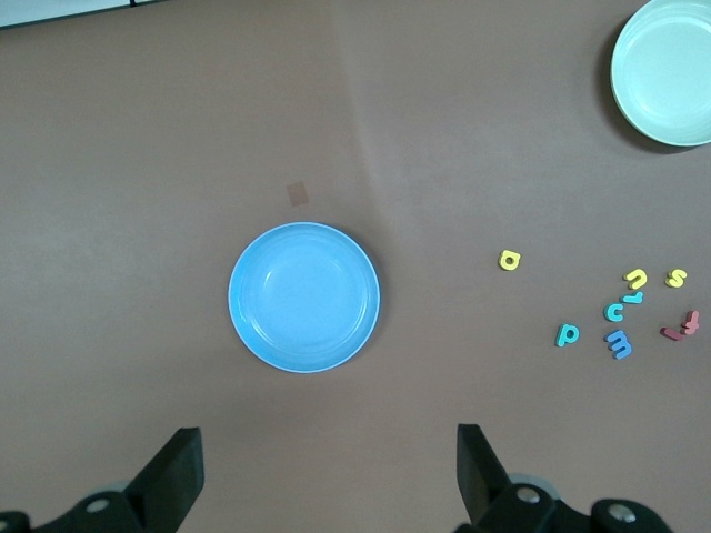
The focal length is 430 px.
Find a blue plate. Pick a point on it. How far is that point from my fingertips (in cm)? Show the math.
Where the fingertips would meet: at (331, 434), depth: about 16.4 cm
Blue plate: at (303, 297), depth: about 58.1 cm
Forward = object depth - fingertip depth = 58.1 - 16.4 = 41.7 cm
Right of the fingertips: about -6.4 cm
Down from the fingertips: about -2.8 cm
Total distance = sqrt(forward^2 + right^2 + down^2) = sqrt(41.7^2 + (-6.4)^2 + (-2.8)^2) = 42.3 cm
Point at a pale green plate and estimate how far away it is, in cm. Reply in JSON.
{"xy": [664, 69], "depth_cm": 56.6}
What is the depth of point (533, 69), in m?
0.571
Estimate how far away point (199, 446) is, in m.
0.152
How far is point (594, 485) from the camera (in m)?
0.599
